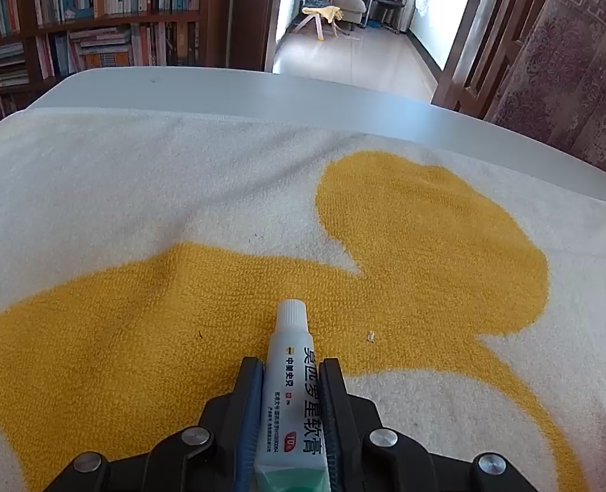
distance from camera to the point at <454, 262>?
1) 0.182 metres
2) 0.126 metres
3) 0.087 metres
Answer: 1
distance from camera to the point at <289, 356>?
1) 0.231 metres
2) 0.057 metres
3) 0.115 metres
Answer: 3
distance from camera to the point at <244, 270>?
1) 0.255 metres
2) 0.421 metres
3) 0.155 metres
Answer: 3
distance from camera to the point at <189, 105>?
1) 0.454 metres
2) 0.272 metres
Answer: 2
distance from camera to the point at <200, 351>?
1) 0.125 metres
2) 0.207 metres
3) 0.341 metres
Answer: 1
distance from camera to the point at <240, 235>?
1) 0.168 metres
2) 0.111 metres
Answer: 1
